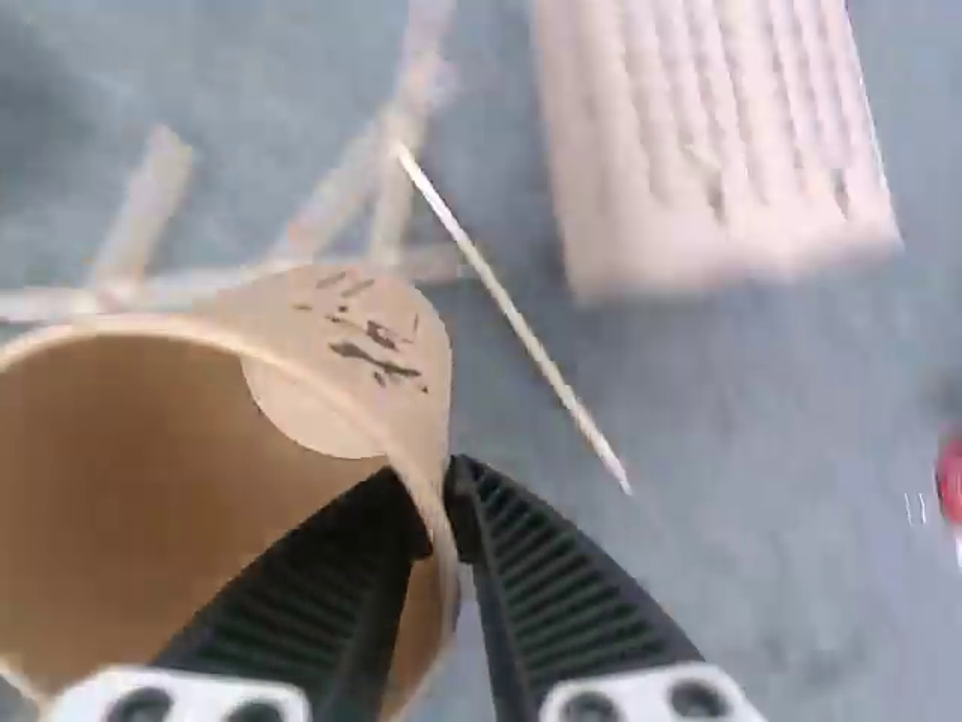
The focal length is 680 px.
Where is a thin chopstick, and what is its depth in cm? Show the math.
Position in the image: (511, 322)
Endpoints: (399, 146), (632, 491)
Size in the image = sqrt((632 - 399)^2 + (491 - 146)^2) = 416 px
Actual size: about 19.7 cm
Depth = focal length * actual size / size in the image = 680 * 19.7 / 416 = 32.2 cm
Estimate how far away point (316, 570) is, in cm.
9.8
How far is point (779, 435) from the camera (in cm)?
35.7
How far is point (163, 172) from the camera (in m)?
0.28
